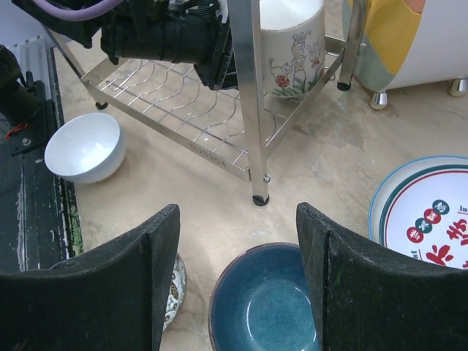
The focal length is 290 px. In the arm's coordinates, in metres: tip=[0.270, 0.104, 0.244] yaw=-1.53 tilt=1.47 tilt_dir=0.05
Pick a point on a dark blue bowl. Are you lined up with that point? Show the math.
Dark blue bowl: pixel (267, 307)
Going straight down, the gripper lands at: (266, 295)
Error right in the picture ~ 0.000 m
Error up in the picture ~ -0.013 m
Picture right, in the arm's axes = (cos(yaw), sin(yaw)) = (cos(-1.53), sin(-1.53)) = (0.041, -0.999)
Picture up, in the arm's axes = (-sin(yaw), cos(yaw)) = (0.999, 0.041)
Move = error right * picture right + error up * picture up = 0.000 * (0.041, -0.999) + (-0.013) * (0.999, 0.041) = (-0.013, -0.001) m
Target = tip + move = (0.270, 0.104) + (-0.013, -0.001) = (0.257, 0.103) m
Distance to move = sqrt((-0.013)**2 + (-0.001)**2) = 0.013 m
Lined up (within 0.02 m)? 0.013 < 0.02, so yes
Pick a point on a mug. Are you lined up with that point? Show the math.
Mug: pixel (292, 52)
Going straight down, the gripper lands at: (266, 295)
Error right in the picture ~ 0.059 m
Error up in the picture ~ 0.270 m
Picture right, in the arm's axes = (cos(yaw), sin(yaw)) = (cos(-1.53), sin(-1.53)) = (0.041, -0.999)
Picture up, in the arm's axes = (-sin(yaw), cos(yaw)) = (0.999, 0.041)
Move = error right * picture right + error up * picture up = 0.059 * (0.041, -0.999) + 0.270 * (0.999, 0.041) = (0.272, -0.048) m
Target = tip + move = (0.270, 0.104) + (0.272, -0.048) = (0.542, 0.056) m
Distance to move = sqrt(0.272**2 + (-0.048)**2) = 0.276 m
Lined up (within 0.02 m)? 0.276 >= 0.02, so no
